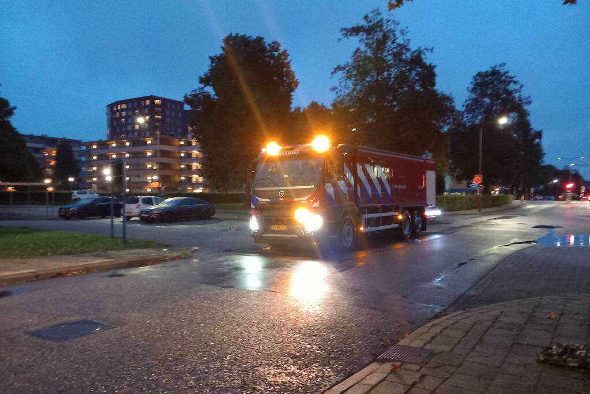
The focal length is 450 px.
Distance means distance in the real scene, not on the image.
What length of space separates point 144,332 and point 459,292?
5052 millimetres

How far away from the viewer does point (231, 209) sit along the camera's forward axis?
39.7 meters

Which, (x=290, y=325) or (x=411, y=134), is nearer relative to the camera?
(x=290, y=325)

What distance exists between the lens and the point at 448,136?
40.2 metres

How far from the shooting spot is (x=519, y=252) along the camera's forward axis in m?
11.9

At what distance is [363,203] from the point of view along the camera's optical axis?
13.6m

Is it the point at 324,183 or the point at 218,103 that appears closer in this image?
the point at 324,183

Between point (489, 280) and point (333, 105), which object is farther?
point (333, 105)

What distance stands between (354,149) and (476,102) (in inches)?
1891

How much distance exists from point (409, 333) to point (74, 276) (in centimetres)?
723

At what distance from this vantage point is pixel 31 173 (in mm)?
56625

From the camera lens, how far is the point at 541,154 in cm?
6078

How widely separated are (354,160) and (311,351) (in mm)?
9163

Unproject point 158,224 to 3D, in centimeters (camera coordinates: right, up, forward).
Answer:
(-726, -147, 2391)

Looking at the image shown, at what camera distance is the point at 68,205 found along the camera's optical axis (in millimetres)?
29375

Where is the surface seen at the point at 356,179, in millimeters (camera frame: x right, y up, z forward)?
(1836, 532, 13391)

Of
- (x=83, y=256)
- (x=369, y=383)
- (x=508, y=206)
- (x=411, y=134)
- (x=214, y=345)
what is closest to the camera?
(x=369, y=383)

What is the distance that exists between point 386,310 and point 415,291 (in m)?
1.43

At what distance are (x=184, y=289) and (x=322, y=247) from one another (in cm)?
599

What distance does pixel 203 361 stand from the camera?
14.8 ft

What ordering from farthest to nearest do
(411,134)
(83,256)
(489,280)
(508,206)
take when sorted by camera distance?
1. (508,206)
2. (411,134)
3. (83,256)
4. (489,280)

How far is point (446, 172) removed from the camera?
47.9 m

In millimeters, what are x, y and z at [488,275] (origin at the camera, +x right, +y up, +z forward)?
(3843, -1560, 8953)
